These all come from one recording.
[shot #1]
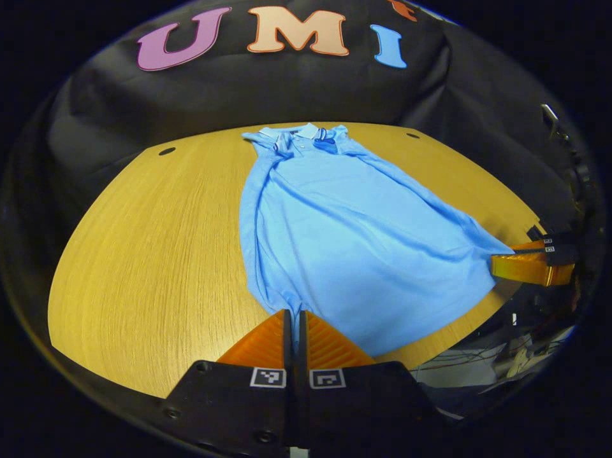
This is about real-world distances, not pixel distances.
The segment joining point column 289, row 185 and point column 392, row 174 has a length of 0.18 metres.
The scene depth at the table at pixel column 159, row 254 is 0.19 metres.
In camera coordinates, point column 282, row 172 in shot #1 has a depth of 0.32 metres.
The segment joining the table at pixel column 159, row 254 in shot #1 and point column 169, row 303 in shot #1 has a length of 0.08 metres.
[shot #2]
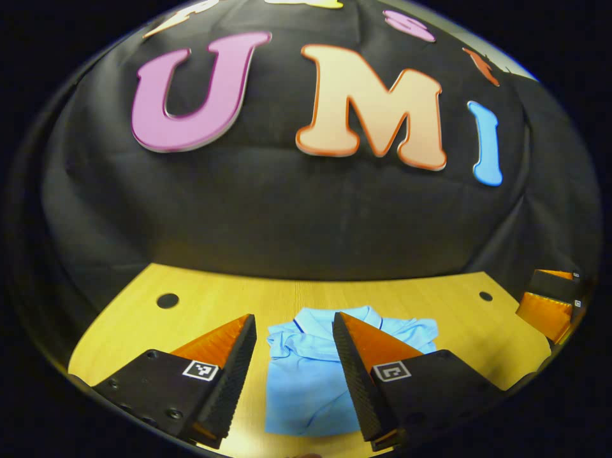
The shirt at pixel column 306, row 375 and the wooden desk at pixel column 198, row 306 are 0.25 metres apart.
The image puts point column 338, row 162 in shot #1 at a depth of 0.35 metres.
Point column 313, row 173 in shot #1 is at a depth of 0.32 metres.
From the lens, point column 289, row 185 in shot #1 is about 0.28 metres away.
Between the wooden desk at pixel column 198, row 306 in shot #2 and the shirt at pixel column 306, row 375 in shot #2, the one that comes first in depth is the shirt.
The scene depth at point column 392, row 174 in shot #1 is 0.32 metres.
